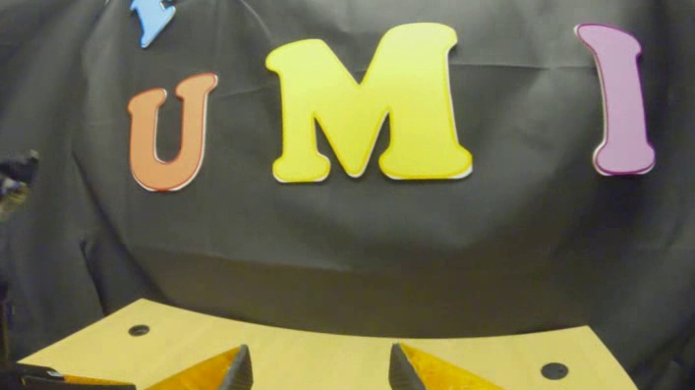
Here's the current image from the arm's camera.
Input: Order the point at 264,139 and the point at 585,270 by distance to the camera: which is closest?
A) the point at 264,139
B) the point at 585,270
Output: B)
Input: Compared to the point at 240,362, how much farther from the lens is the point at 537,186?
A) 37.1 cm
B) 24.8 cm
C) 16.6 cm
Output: A)
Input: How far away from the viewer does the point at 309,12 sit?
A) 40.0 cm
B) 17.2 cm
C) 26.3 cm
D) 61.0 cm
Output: D)
